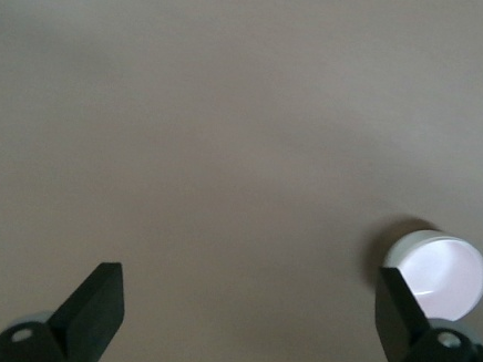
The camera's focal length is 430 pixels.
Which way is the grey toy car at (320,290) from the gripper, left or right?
Not visible
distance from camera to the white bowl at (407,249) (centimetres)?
52.4 cm
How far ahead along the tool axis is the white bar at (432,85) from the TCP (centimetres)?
Not found
